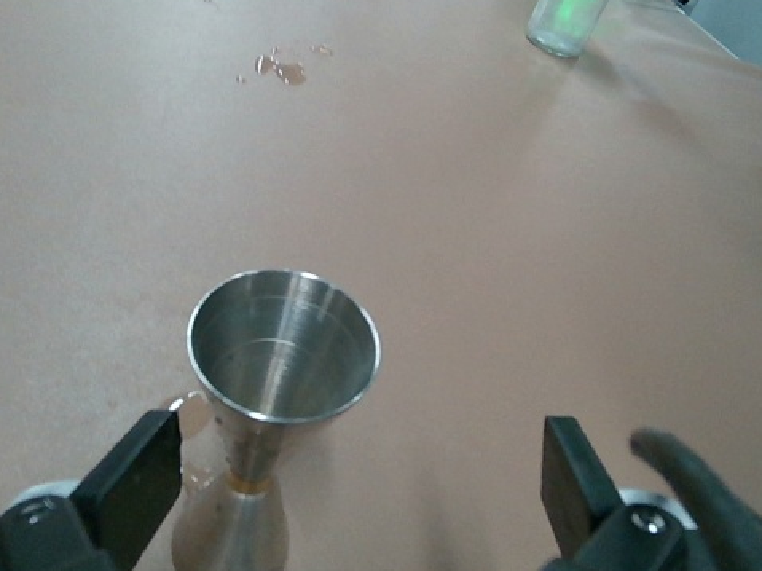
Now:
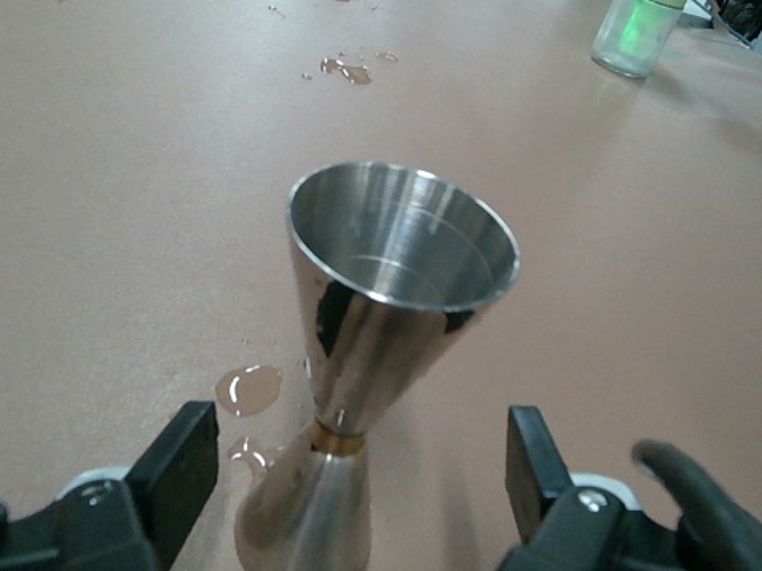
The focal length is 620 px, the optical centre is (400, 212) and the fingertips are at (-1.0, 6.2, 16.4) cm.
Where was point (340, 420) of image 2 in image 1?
[250, 472]
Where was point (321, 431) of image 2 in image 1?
[235, 478]
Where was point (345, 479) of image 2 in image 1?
[259, 510]
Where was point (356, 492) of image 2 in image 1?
[269, 516]
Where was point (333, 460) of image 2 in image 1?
[248, 498]
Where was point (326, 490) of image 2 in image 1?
[242, 519]
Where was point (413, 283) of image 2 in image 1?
[305, 360]
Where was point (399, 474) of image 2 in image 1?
[315, 484]
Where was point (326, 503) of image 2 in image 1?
[243, 528]
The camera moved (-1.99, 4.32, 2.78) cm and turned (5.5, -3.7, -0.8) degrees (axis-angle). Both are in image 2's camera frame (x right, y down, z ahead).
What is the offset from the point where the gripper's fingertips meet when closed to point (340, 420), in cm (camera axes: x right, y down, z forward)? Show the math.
Match in image 1: (250, 472)
Lens distortion: small
With the camera's turn undone = (250, 472) rotated by (-5.5, 3.7, 0.8) degrees = (282, 539)
Disparity in y = 539 - 420 = 119 px
Pixels from centre = 539 - 212 = 327 px
Depth = (focal length * move down - pixels from centre * move ahead) / disparity = (620 * 4.32 - 327 * 2.78) / 119 = (2678.4 - 909.06) / 119 = 1769.34 / 119 = 14.9 cm
Right of the camera = (x - centre x) * depth / focal length = (340 - 400) * 14.9 / 620 = -1.4 cm
Down from the camera = (y - centre y) * depth / focal length = (420 - 212) * 14.9 / 620 = 5.0 cm
From the fingertips = (right, down, depth) - fingertips = (-1.4, 5.0, 14.9) - (-1.0, 6.2, 16.4) = (-0.4, -1.2, -1.5) cm
Between the fingers? maybe
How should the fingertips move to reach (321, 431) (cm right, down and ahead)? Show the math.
Match in image 1: (235, 478)
Lens distortion: small
With the camera's turn undone = (235, 478) rotated by (-5.5, 3.7, 0.8) degrees = (266, 545)
Disparity in y = 545 - 431 = 114 px
Pixels from centre = 545 - 212 = 333 px
Depth = (focal length * move down - pixels from centre * move ahead) / disparity = (620 * 4.32 - 333 * 2.78) / 114 = (2678.4 - 925.74) / 114 = 1752.66 / 114 = 15.4 cm
Right of the camera = (x - centre x) * depth / focal length = (321 - 400) * 15.4 / 620 = -2.0 cm
Down from the camera = (y - centre y) * depth / focal length = (431 - 212) * 15.4 / 620 = 5.4 cm
From the fingertips = (right, down, depth) - fingertips = (-2.0, 5.4, 15.4) - (-1.0, 6.2, 16.4) = (-1.0, -0.8, -1.0) cm
Between the fingers? yes
